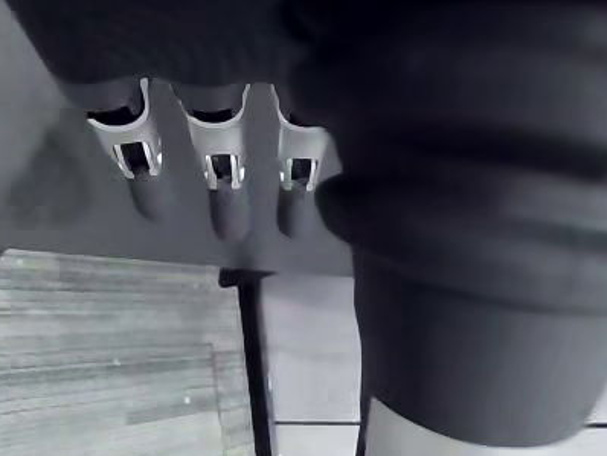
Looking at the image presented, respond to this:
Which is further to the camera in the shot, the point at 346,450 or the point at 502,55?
the point at 346,450

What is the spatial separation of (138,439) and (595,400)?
70.3 centimetres

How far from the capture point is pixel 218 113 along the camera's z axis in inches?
5.37

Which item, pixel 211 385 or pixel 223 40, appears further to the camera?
pixel 211 385

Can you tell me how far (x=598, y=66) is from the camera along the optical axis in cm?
4.9

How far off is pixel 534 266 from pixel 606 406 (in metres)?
0.53

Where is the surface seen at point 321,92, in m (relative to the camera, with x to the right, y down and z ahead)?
(0.002, -0.018, 0.067)

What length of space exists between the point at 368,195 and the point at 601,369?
4.0 centimetres

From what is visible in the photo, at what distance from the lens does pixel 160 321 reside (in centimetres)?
71.6

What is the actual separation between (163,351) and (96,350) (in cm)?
10.1

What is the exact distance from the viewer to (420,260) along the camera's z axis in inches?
2.24

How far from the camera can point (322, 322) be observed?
0.78 metres

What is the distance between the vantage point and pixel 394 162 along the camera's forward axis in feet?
0.20

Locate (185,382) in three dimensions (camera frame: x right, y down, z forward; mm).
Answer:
(-190, 248, 716)

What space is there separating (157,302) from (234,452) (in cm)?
28.4

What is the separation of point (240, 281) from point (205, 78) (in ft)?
2.56

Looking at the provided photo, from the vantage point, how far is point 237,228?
0.623 ft

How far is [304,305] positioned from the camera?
81.1cm

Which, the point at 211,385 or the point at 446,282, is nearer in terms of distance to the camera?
the point at 446,282

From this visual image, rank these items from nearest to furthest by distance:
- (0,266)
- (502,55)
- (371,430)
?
1. (502,55)
2. (371,430)
3. (0,266)

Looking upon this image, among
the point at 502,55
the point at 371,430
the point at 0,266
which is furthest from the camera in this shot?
the point at 0,266

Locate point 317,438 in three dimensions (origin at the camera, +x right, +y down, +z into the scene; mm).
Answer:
(24, 361, 746)

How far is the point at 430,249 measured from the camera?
0.06 meters
